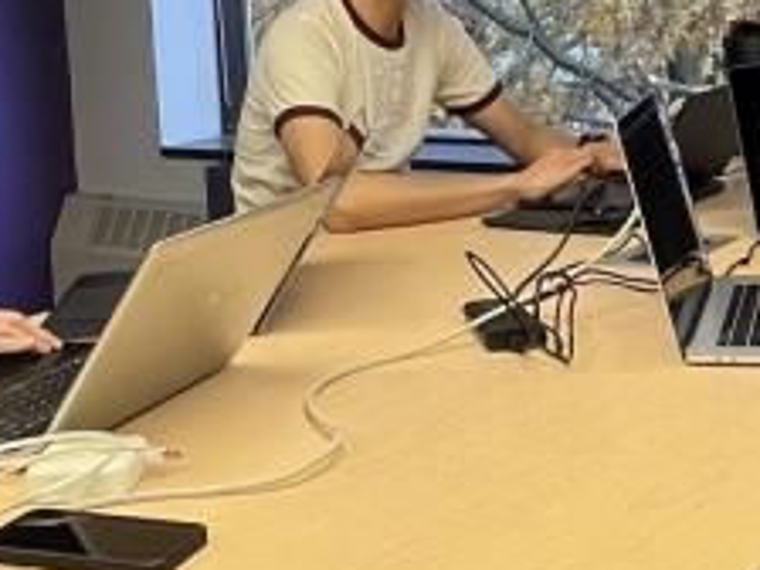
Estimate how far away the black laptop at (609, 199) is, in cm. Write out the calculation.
Edge pixels: (497, 227), (725, 84)
Real size ≈ 41.5 cm
Size in pixels = √((725 - 497)² + (227 - 84)²) = 269 px
Focal length ≈ 1640 px
Depth = focal length × real size / size in pixels = 1640 × 41.5 / 269 = 253.0 cm
